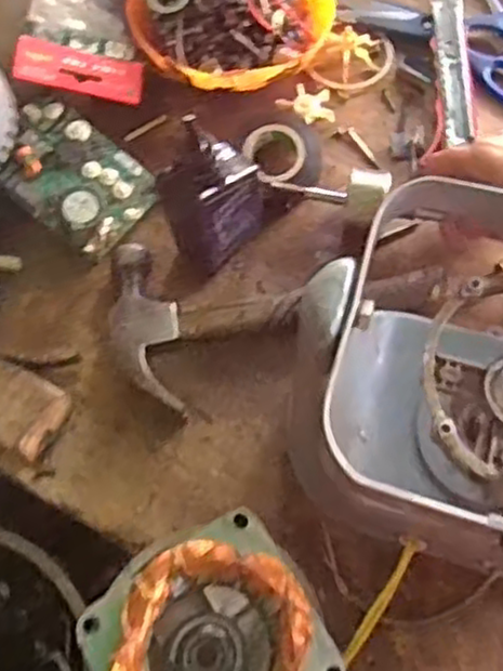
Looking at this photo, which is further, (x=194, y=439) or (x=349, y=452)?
(x=194, y=439)

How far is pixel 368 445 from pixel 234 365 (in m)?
0.110

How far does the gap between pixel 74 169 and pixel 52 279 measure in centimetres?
7.4

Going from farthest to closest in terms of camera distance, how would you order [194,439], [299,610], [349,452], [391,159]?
[391,159]
[194,439]
[349,452]
[299,610]

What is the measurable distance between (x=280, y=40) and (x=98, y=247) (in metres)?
0.188

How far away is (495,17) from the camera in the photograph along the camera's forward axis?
21.93 inches

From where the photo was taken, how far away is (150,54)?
0.518 m

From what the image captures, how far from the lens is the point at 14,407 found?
0.465m

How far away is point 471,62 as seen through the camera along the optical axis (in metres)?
0.547

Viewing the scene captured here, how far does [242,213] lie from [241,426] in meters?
0.130

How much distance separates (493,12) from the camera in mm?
571

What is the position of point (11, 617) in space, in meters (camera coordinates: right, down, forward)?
(-0.194, 0.224, 0.714)

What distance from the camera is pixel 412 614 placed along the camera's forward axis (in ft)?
1.455

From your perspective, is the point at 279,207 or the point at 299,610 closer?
the point at 299,610

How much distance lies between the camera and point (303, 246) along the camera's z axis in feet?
1.724

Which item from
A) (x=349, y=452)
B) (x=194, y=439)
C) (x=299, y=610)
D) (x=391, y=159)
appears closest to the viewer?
(x=299, y=610)

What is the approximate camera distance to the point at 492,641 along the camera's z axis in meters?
0.436

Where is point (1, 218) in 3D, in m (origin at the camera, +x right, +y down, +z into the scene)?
(-0.167, -0.080, 0.533)

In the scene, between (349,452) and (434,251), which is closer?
(349,452)

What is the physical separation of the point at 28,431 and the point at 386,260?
0.798ft

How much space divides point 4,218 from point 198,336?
160 millimetres

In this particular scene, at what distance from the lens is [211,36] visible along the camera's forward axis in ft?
1.740

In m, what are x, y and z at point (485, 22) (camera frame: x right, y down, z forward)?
(0.180, -0.241, 0.559)
